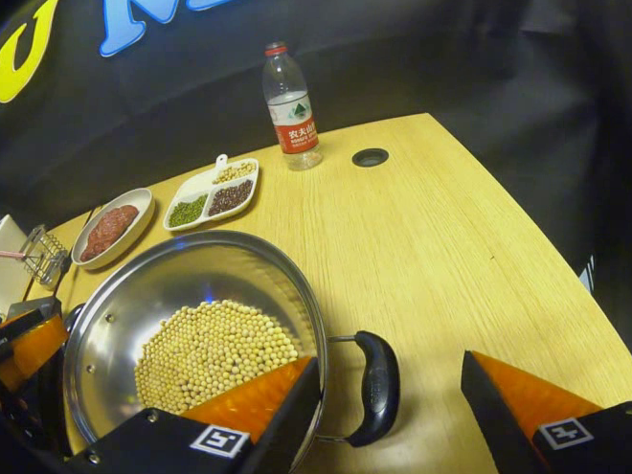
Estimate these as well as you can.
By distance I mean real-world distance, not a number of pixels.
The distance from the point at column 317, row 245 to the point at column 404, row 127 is 33 centimetres.
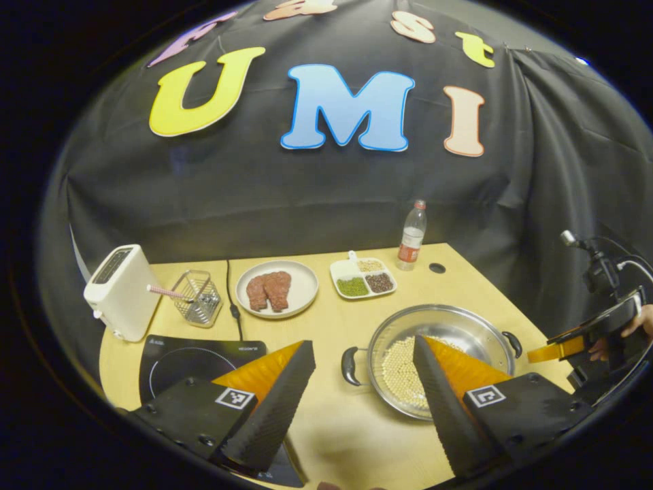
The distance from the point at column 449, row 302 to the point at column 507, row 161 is 74 centimetres.
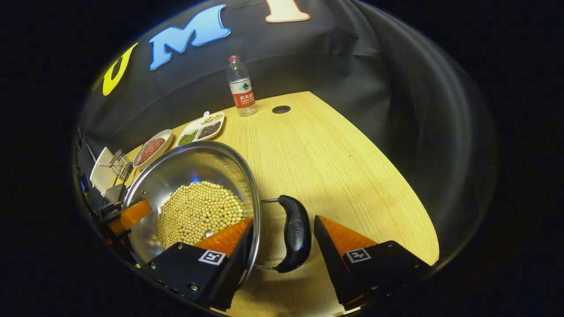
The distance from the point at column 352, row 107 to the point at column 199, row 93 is 62 centimetres.
